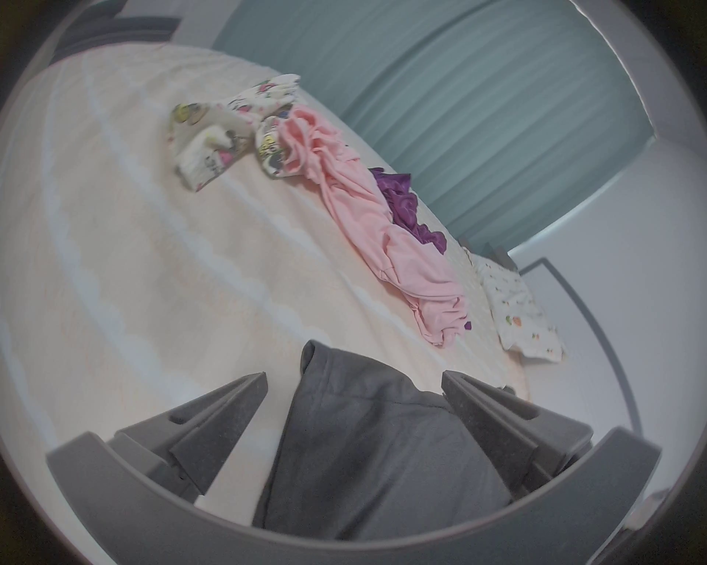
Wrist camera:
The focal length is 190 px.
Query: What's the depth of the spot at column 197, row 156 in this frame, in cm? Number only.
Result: 11.7
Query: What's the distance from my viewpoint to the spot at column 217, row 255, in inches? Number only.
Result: 4.8
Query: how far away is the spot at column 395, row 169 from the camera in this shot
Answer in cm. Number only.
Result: 121.3
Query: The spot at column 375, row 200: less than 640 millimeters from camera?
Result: Yes.
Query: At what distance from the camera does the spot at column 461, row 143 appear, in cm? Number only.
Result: 97.5
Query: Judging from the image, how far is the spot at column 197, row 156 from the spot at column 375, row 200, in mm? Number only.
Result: 233
